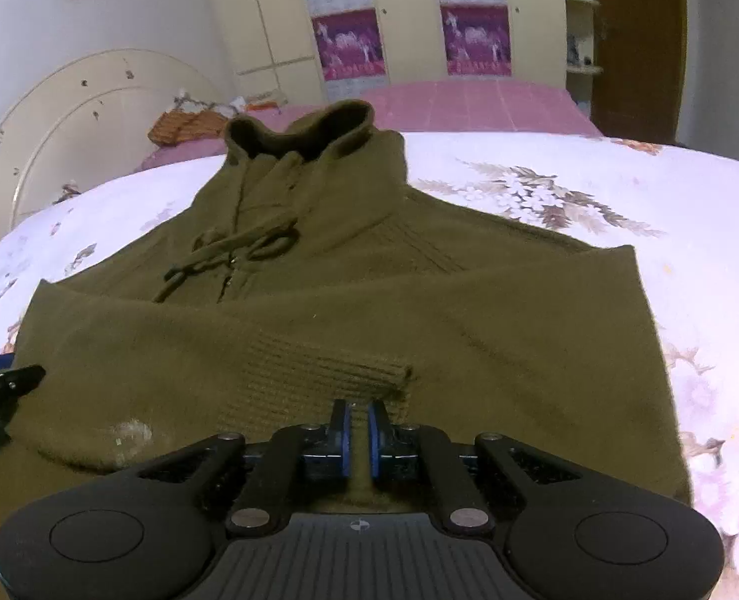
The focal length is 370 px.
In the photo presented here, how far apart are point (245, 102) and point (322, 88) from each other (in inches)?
18.32

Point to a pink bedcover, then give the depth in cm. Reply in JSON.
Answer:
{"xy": [484, 106], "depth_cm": 123.3}

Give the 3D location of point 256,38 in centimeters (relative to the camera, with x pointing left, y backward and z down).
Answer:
(65.2, -172.0, -156.2)

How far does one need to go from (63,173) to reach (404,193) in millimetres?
1336

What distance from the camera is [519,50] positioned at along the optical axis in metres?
1.573

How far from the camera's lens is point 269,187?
337 millimetres

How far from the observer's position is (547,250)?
0.759 ft

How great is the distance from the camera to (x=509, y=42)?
1.551 meters

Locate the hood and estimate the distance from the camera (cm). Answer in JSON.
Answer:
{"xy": [306, 131], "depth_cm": 36.7}

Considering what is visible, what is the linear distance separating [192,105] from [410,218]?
68.32 inches

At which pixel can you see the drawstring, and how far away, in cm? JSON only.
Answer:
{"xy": [230, 250], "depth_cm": 26.8}

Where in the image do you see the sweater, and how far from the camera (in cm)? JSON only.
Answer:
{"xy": [340, 316], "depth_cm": 19.8}

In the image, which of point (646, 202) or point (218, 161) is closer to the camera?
point (646, 202)

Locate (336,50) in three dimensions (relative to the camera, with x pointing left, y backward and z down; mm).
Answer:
(181, -1774, -1440)

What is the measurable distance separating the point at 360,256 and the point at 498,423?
15.6 cm

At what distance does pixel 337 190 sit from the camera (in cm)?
31.9

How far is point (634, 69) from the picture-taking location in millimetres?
1576

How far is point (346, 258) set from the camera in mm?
251

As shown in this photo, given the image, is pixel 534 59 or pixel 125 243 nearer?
pixel 125 243

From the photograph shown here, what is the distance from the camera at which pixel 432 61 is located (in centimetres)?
174.8

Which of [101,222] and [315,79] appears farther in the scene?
[315,79]
